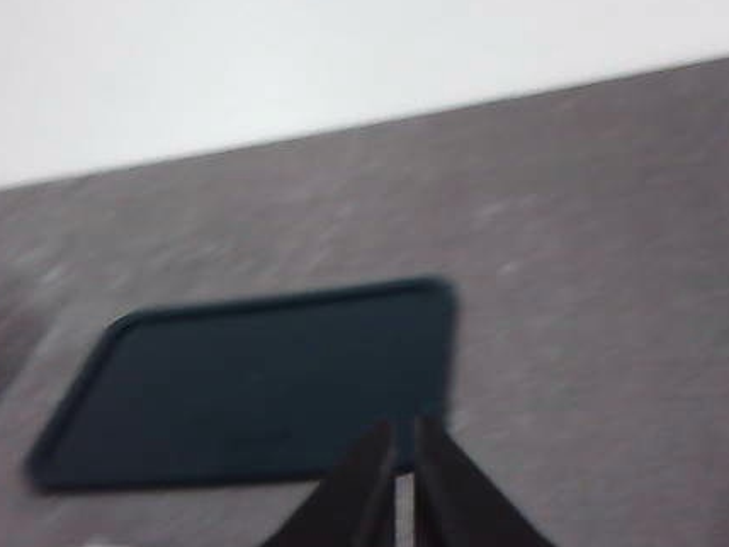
**From the camera, how far is pixel [551, 488] in millimetres?**
377 millimeters

**Does the camera see pixel [121, 403] from a shorter distance than pixel [602, 135]? Write 1 for yes and 0 for no.**
1

**Give me the range from the camera to pixel [223, 367]. Use millimetres.**
518 millimeters

